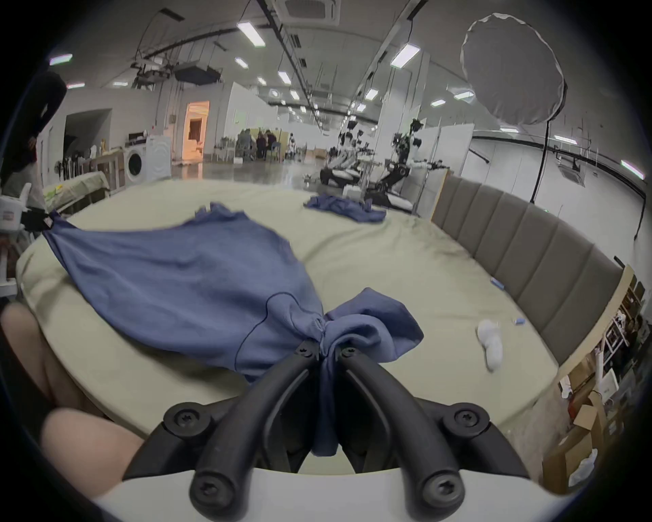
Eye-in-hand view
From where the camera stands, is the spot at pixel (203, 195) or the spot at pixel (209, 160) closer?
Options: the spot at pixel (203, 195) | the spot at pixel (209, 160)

the spot at pixel (203, 195)

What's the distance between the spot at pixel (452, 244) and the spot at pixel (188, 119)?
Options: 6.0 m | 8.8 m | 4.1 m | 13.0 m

8.8 m

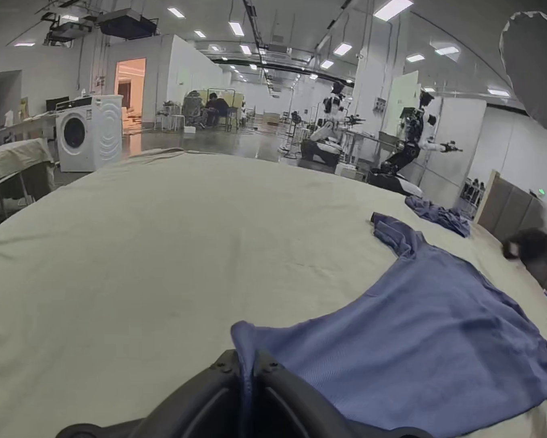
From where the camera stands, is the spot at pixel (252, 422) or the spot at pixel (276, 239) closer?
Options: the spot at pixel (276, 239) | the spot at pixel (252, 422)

the spot at pixel (252, 422)

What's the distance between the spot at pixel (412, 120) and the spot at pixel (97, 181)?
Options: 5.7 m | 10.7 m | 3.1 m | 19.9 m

3.1 m

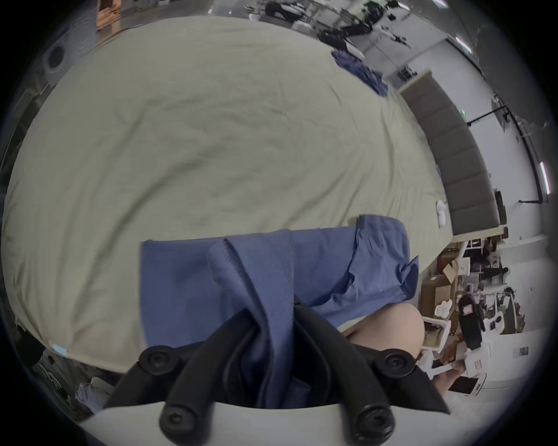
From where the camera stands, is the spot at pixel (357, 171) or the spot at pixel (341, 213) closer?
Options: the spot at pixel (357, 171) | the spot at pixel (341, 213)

the spot at pixel (341, 213)

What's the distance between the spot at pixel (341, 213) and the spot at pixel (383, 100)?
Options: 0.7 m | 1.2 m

0.7 m

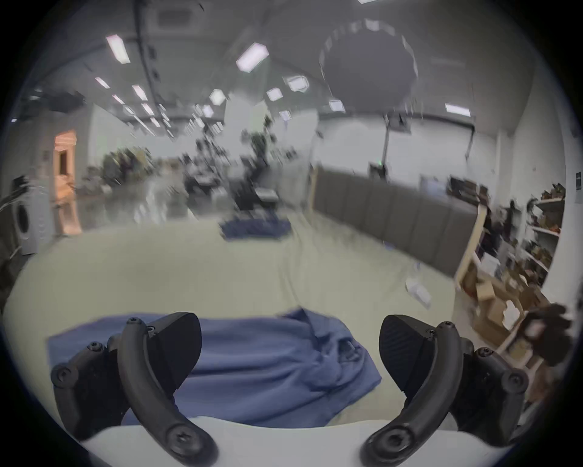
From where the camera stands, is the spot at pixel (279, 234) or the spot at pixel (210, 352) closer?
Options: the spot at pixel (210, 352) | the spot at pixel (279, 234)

the spot at pixel (210, 352)

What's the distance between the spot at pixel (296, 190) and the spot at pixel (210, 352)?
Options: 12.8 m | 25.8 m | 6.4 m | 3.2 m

3.2 m

